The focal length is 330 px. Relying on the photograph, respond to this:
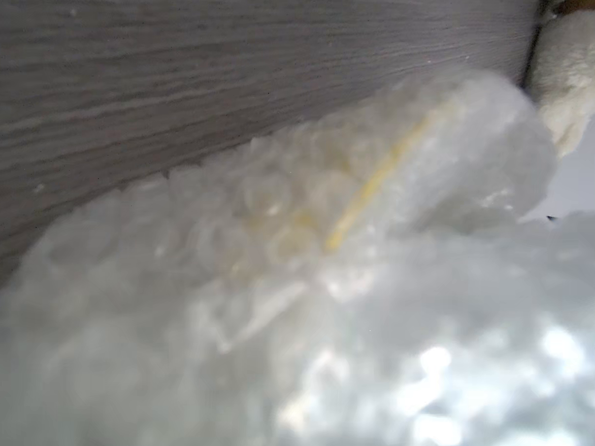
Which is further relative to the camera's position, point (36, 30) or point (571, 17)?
point (571, 17)

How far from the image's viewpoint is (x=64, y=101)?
0.068 metres

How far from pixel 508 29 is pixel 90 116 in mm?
382

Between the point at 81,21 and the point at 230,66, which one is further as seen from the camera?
the point at 230,66

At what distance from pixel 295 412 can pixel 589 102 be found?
476mm

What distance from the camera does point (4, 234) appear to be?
2.50 inches

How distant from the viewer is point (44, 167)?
0.067 metres

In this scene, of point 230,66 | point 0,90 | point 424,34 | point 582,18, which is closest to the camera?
point 0,90

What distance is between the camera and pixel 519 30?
14.67 inches

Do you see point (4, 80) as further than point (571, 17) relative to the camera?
No

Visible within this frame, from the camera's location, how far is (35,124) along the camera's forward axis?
6.4 cm

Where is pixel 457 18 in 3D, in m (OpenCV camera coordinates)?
(0.099, -0.123, 0.239)

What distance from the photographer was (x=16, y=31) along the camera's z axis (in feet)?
0.194

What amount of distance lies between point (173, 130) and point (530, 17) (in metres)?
0.438

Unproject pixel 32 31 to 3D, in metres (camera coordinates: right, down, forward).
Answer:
(-0.055, -0.038, 0.061)

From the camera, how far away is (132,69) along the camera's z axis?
79mm

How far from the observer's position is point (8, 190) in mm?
63

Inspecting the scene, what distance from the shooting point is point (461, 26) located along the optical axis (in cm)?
24.9

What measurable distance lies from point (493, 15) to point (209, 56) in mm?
291

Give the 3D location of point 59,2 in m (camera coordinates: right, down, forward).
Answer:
(-0.051, -0.044, 0.064)

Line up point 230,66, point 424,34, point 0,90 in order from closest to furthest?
1. point 0,90
2. point 230,66
3. point 424,34

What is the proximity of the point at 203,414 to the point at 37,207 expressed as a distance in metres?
0.058

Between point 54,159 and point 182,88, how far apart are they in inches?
1.54
